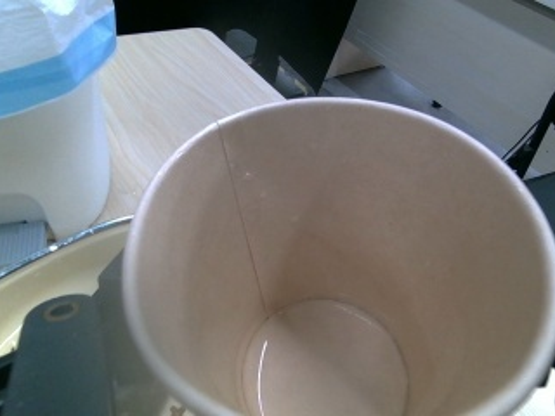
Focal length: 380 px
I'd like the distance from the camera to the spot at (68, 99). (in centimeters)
24 cm.
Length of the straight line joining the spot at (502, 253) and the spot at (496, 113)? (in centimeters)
149 cm.
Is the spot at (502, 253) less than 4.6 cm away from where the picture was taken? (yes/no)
No.
